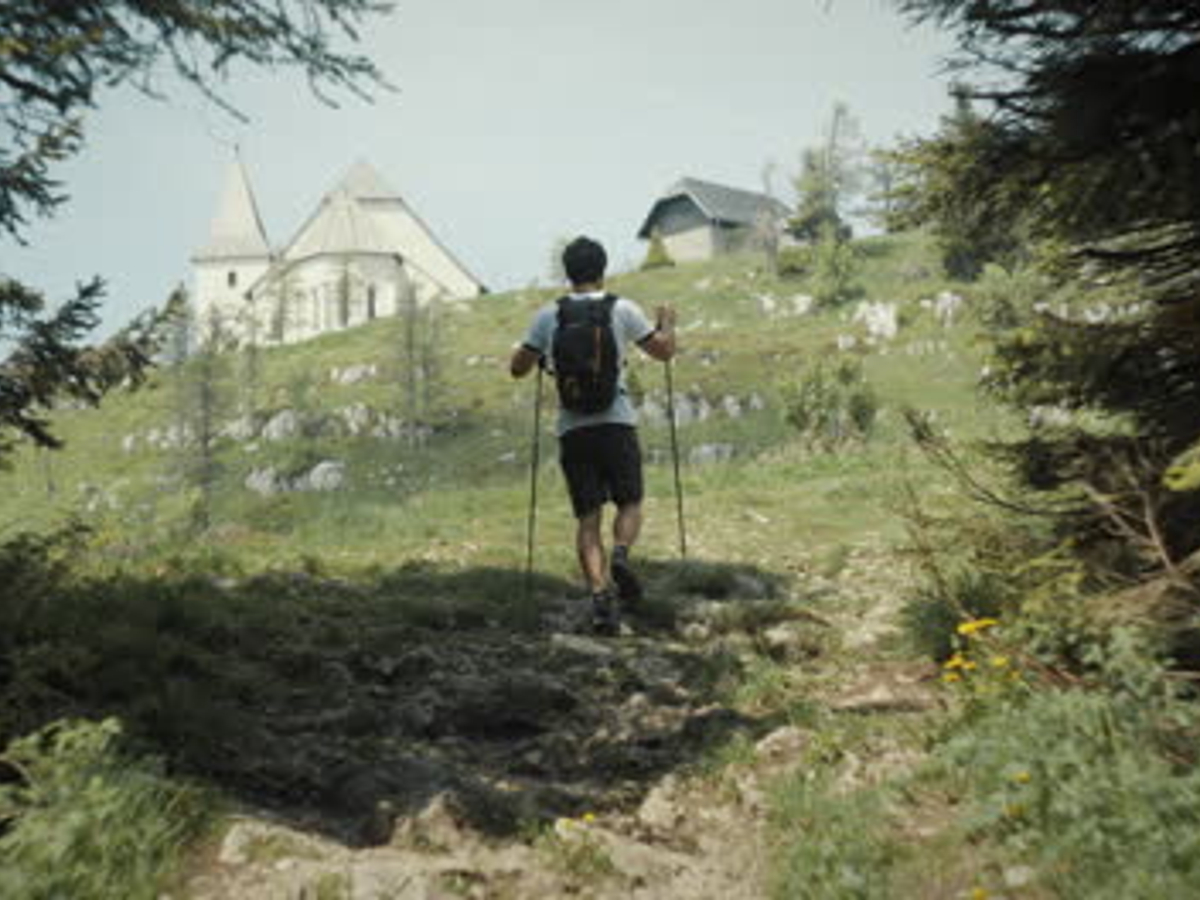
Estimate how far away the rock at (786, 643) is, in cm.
650.8
